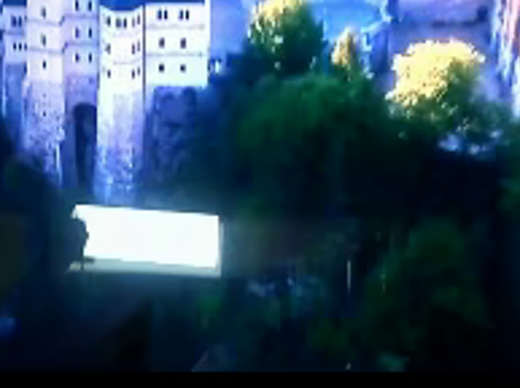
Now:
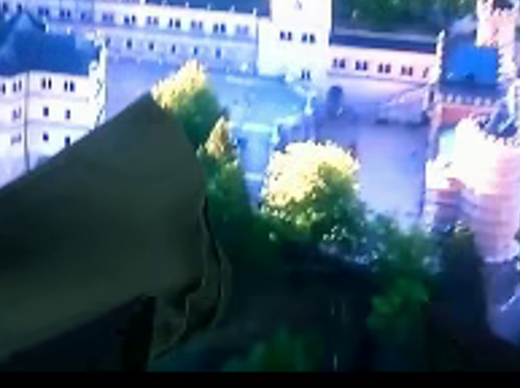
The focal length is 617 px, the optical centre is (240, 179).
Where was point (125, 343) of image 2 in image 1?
on the gripper
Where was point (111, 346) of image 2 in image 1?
on the gripper
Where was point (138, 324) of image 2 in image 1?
on the gripper
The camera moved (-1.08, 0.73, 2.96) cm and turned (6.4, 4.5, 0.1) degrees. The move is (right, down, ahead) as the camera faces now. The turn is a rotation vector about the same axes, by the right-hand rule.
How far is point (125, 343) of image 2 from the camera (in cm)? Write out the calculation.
Same point in image 1: it moves with the camera, so can't triangulate
Estimated depth ≈ 13.5 cm
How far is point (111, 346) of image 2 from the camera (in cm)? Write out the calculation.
Same point in image 1: it moves with the camera, so can't triangulate
Estimated depth ≈ 12.7 cm
